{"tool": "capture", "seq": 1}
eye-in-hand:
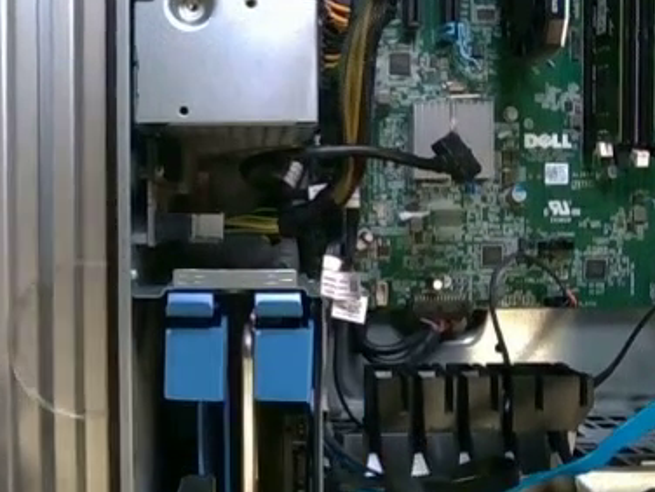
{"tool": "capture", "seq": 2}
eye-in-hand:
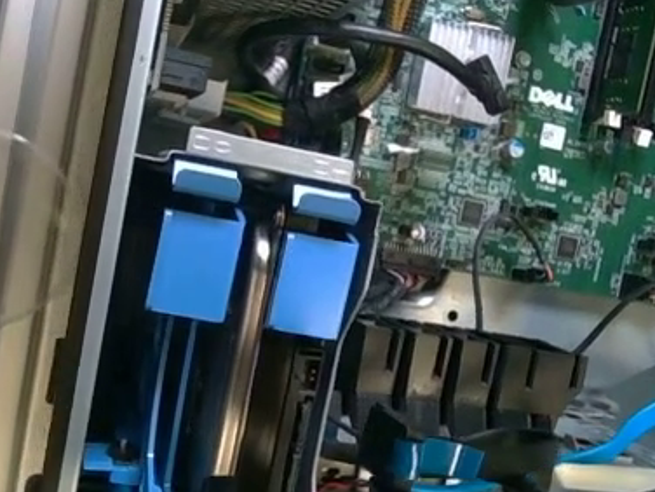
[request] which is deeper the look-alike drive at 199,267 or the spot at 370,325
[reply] the spot at 370,325
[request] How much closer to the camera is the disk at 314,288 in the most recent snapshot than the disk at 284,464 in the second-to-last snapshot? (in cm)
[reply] 7.3 cm
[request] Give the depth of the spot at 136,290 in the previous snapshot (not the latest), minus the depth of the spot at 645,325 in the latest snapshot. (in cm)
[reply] -16.2 cm
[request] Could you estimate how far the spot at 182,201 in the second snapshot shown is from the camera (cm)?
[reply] 17.3 cm
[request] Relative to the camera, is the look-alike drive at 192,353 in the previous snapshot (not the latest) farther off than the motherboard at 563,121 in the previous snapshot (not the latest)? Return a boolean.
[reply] false
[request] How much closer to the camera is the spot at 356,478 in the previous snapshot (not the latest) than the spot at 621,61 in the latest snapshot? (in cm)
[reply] 6.1 cm
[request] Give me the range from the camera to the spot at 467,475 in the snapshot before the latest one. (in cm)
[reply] 27.2 cm
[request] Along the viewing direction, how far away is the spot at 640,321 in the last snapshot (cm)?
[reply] 41.0 cm
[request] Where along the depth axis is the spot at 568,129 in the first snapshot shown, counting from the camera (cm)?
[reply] 40.0 cm
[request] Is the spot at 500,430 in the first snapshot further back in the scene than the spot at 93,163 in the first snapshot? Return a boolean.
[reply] false
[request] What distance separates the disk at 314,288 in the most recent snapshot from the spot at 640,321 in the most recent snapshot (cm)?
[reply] 29.2 cm
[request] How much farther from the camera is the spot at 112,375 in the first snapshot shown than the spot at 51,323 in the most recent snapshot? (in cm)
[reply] 8.5 cm
